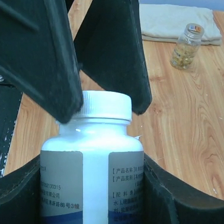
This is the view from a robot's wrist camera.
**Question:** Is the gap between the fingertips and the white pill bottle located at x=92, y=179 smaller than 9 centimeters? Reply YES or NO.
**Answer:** YES.

